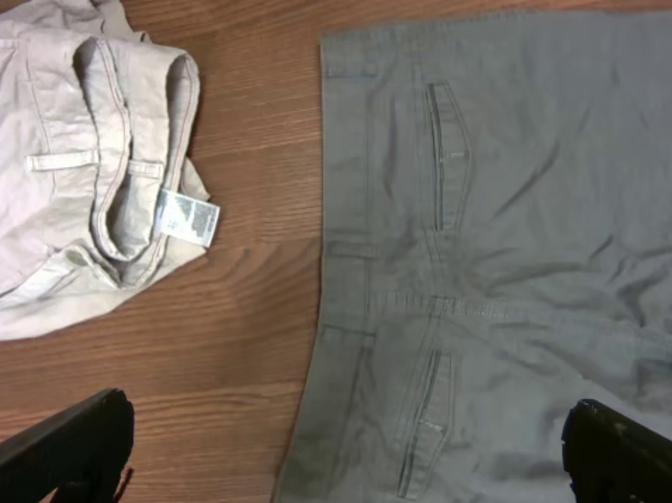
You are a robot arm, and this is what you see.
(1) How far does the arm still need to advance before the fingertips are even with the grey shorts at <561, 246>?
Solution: 0.293m along the approach axis.
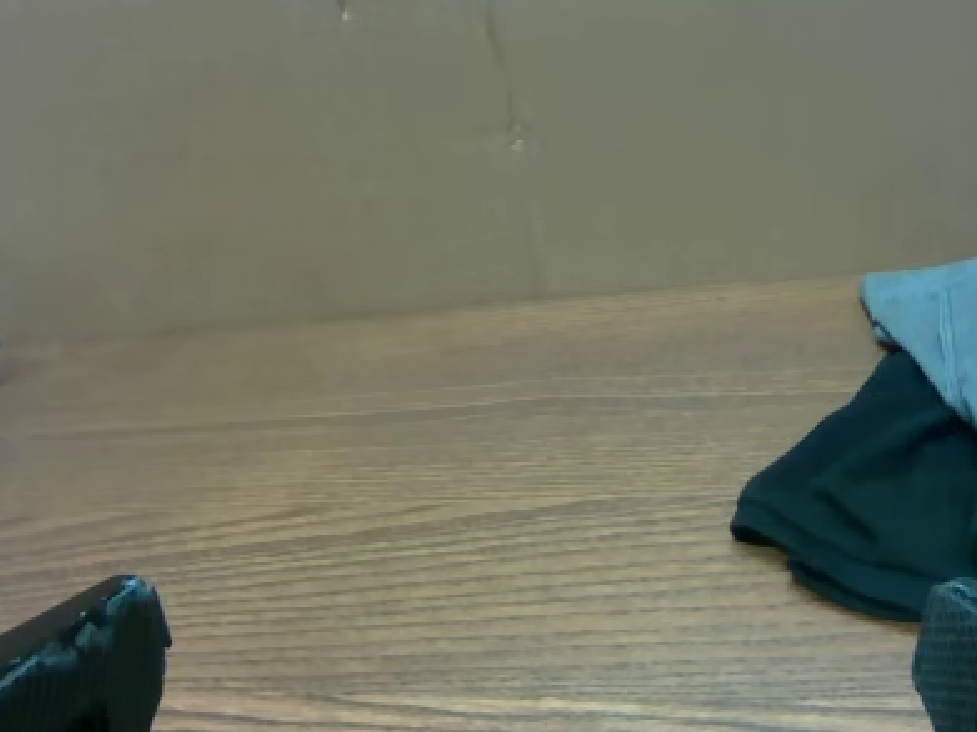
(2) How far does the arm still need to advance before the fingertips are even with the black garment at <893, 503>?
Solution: 0.214m along the approach axis.
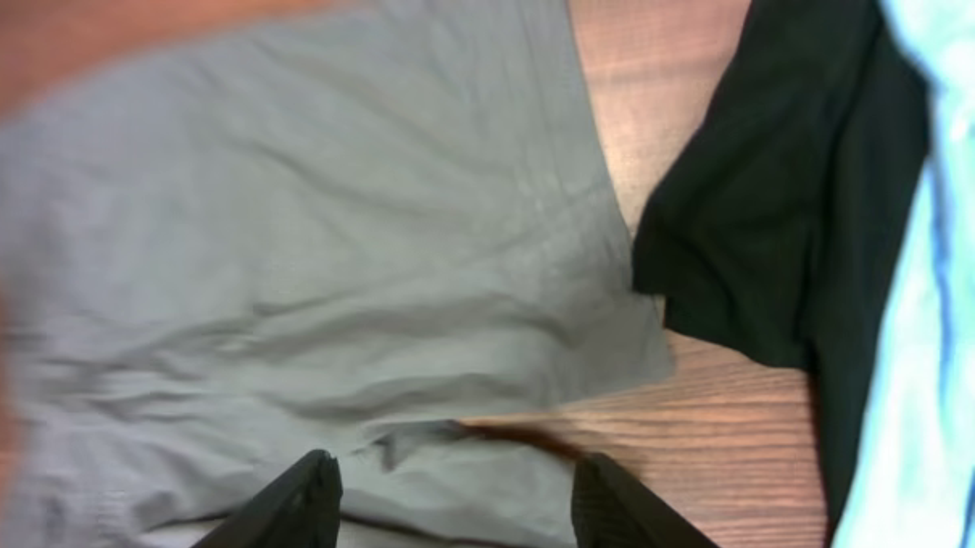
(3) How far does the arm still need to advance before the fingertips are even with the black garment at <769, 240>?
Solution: 0.207m along the approach axis.
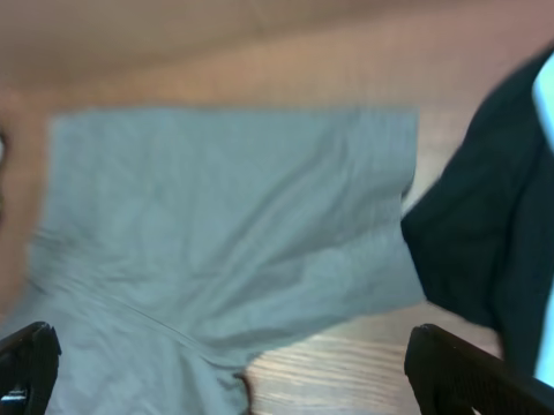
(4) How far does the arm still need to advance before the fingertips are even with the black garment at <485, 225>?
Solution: 0.250m along the approach axis.
